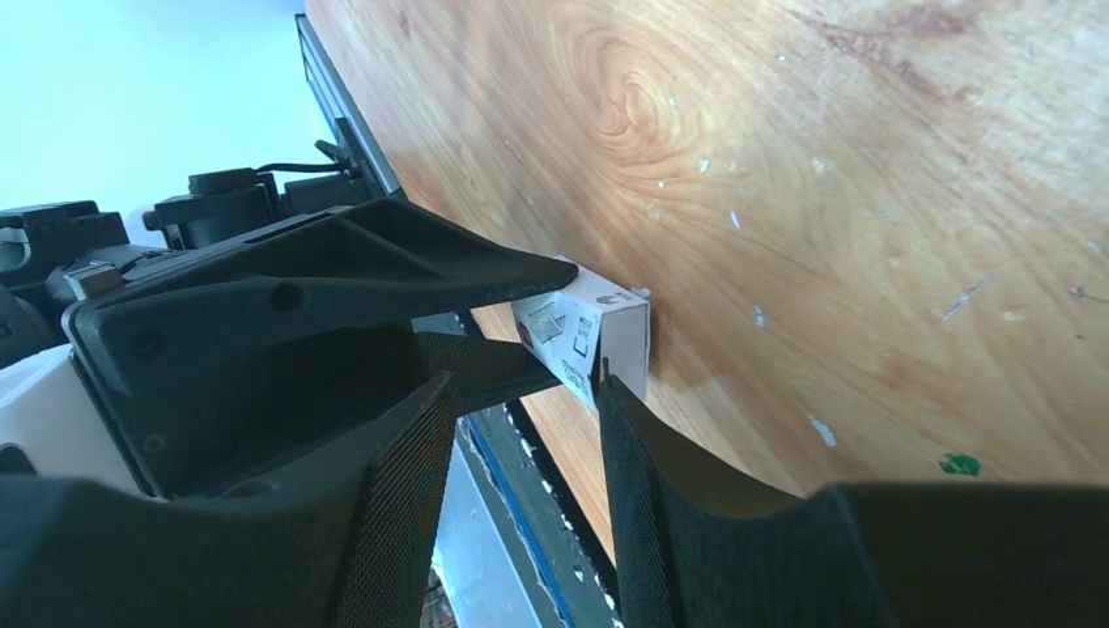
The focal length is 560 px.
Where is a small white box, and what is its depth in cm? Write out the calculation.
Location: (583, 323)
Endpoints: (553, 292), (646, 382)
Span in pixels = √((646 − 553)² + (382 − 292)²) = 129 px
Real span ≈ 3.7 cm
Distance = focal length × real span / span in pixels = 560 × 3.7 / 129 = 16.1 cm
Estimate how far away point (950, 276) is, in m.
0.08
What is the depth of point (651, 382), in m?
0.16
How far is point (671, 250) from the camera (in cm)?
14.0
